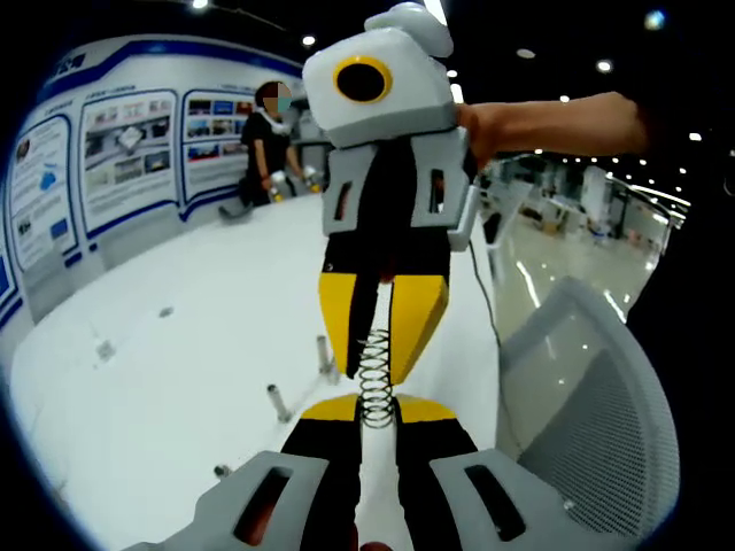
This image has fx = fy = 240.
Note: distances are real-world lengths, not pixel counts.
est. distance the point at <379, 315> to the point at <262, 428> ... 26.6 cm.
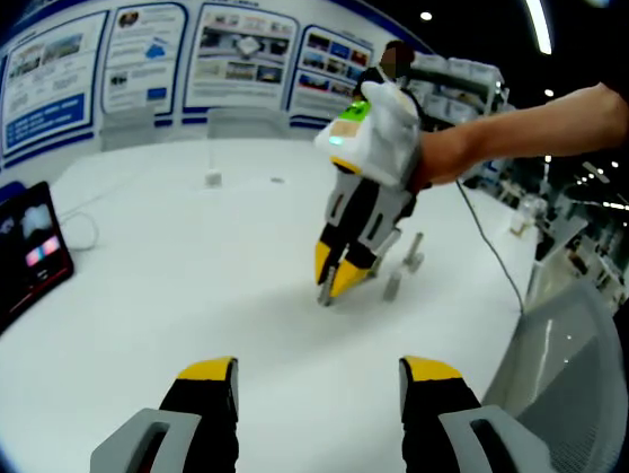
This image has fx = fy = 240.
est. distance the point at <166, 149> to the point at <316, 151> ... 63.5 cm.
